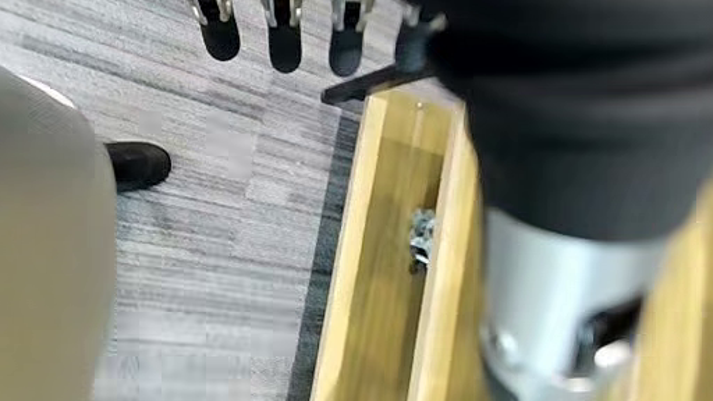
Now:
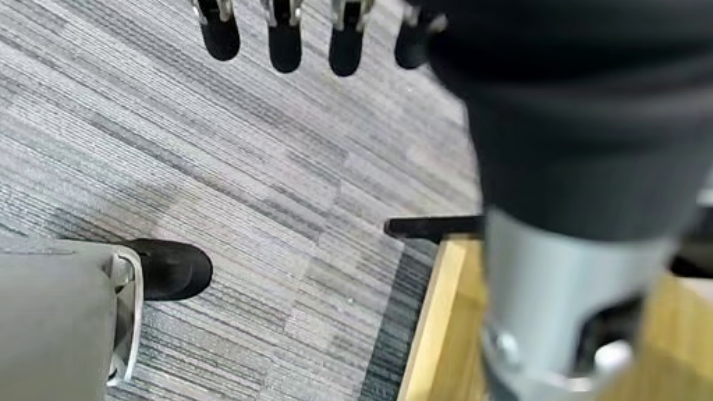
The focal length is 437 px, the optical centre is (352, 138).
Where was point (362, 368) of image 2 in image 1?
[317, 214]
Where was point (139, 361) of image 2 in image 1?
[125, 238]
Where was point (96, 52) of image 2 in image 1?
out of view
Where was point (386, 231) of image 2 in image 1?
[323, 101]
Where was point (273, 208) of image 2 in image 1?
[215, 97]
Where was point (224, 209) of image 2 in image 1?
[170, 105]
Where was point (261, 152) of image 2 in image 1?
[191, 49]
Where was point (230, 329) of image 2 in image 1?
[198, 203]
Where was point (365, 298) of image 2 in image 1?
[312, 160]
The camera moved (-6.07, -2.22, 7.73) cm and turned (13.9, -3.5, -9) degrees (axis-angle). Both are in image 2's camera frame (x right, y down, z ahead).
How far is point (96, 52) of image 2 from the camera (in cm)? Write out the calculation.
Same point in image 1: out of view, so can't triangulate
Estimated depth ≈ 52.1 cm
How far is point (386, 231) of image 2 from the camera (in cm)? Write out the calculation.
Same point in image 1: (323, 101)
Lens distortion: small
Corrected for the turn = (323, 101) rotated by (-13.9, 3.5, 9) degrees = (347, 205)
Shift in x = 347 - 386 = -39 px
Pixels from centre = 347 - 352 = -5 px
Depth = (focal length × move right - pixels from centre × move ahead) / shift = (437 × (-6.07) - (-5) × 7.73) / (-39) = (-2652.59 - (-38.65)) / (-39) = -2613.94 / (-39) = 67.0 cm
